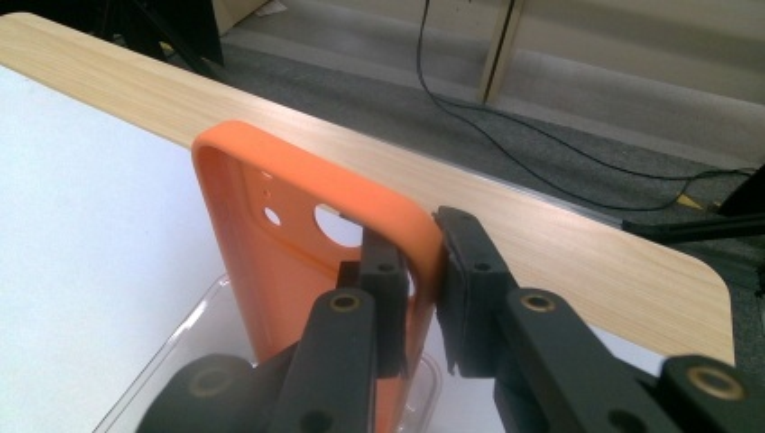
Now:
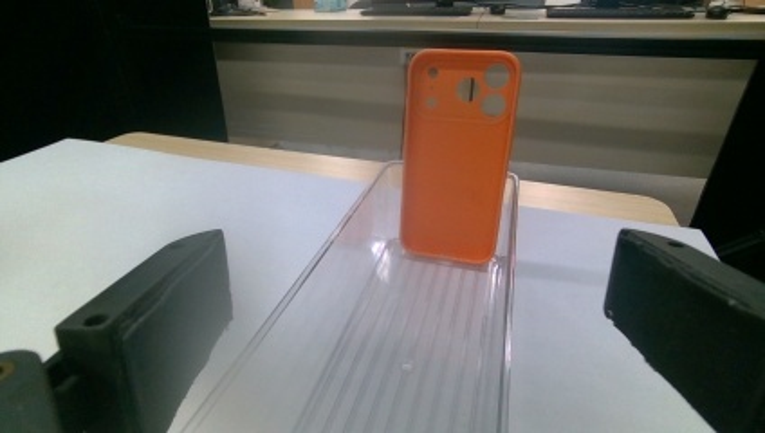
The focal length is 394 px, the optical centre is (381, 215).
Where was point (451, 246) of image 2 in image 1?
hidden
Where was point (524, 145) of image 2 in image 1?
[578, 38]
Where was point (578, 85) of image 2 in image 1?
out of view
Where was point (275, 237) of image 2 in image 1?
[100, 303]
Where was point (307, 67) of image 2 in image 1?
out of view
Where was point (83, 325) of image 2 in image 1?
on the gripper
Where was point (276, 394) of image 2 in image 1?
out of view
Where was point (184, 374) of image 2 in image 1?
on the gripper
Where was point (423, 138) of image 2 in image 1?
[272, 269]
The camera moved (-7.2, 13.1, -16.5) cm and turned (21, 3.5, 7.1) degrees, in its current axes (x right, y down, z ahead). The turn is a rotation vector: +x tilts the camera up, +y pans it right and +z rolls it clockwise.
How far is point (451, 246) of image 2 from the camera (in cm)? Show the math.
Match in image 1: hidden, so can't triangulate
Depth by eye ≈ 30.6 cm
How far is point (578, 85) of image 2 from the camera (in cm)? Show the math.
Match in image 1: out of view, so can't triangulate
Depth by eye ≈ 131.7 cm
